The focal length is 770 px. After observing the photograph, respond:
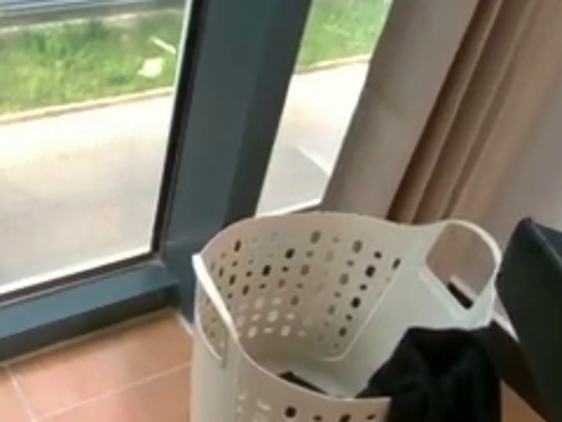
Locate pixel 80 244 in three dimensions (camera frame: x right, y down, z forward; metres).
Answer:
(-0.386, 0.064, 1.438)

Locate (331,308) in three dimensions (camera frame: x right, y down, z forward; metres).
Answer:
(0.081, 0.164, 1.304)

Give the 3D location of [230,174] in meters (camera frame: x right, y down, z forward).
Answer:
(-0.085, -0.058, 1.249)

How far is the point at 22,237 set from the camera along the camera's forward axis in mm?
1347

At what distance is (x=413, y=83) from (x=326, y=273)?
32.7 cm

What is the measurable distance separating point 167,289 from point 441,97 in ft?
1.962

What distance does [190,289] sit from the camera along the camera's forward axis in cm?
141.7

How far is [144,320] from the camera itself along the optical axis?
144.7 cm

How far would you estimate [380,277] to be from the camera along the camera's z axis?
4.143ft

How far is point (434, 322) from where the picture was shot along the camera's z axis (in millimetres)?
1213

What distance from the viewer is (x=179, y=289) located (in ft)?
4.739

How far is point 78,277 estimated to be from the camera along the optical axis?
142.1 centimetres

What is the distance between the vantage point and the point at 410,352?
1.026 meters

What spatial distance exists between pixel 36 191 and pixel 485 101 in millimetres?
747

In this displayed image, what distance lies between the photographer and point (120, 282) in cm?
141.9
